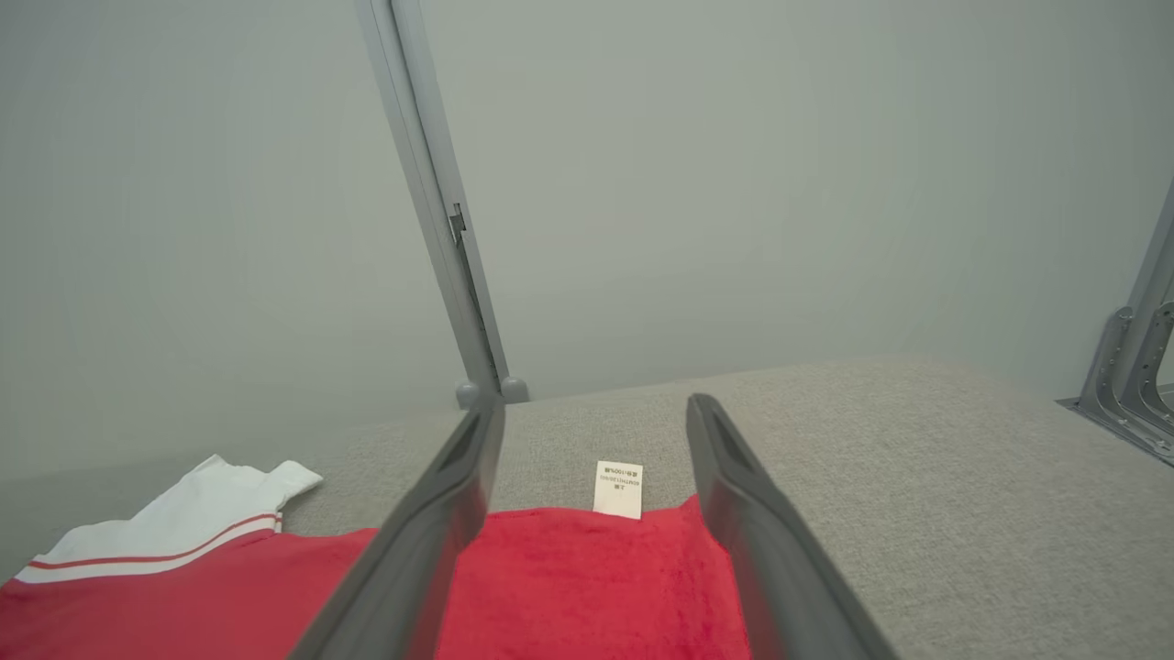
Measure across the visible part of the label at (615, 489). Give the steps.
True span ≈ 2.5 cm
Edge pixels: (595, 488), (641, 491)
Span in the image = √((641 − 595)² + (491 − 488)²) = 46 px
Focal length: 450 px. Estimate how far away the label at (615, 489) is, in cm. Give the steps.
Distance from the camera = focal length × true span / span in the image = 450 × 2.5 / 46 = 24.5 cm
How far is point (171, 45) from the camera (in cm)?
49.8
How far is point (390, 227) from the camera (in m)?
0.596
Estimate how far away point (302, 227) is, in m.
0.593
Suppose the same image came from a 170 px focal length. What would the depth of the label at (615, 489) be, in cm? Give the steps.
Distance from the camera = focal length × true span / span in the image = 170 × 2.5 / 46 = 9.2 cm
